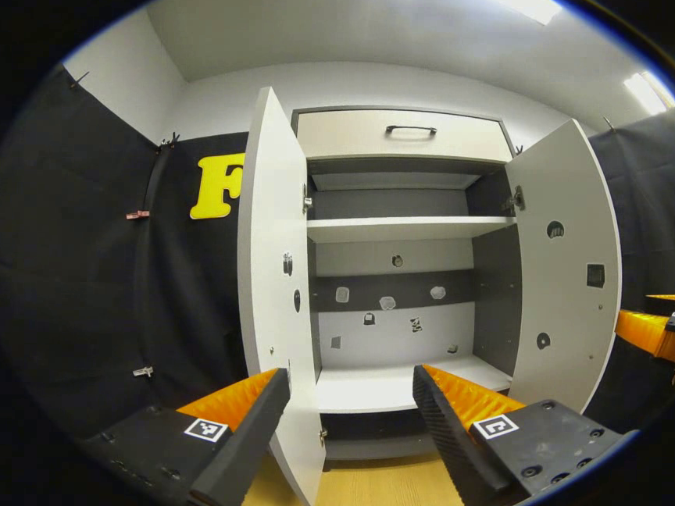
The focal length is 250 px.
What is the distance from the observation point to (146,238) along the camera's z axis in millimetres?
216

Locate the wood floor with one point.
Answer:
(381,493)

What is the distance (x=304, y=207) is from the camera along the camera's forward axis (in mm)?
123

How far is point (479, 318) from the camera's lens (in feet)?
0.52

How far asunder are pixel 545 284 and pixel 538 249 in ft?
0.06

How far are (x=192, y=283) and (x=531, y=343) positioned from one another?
271 mm

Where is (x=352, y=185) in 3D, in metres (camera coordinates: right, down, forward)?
(0.010, -0.052, 0.168)

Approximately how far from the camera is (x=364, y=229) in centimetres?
12.7

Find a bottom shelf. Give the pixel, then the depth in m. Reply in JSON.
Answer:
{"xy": [381, 387], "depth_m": 0.136}

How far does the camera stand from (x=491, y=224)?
0.367ft

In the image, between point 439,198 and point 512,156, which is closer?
point 512,156

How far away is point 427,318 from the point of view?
6.79 inches

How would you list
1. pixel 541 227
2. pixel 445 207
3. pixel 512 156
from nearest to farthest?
pixel 541 227
pixel 512 156
pixel 445 207

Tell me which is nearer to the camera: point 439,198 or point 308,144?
point 308,144

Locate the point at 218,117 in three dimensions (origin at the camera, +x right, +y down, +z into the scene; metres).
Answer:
(-0.150, -0.188, 0.243)

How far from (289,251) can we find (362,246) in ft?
0.28

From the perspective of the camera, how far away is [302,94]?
244 millimetres

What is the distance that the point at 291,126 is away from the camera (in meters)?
0.12
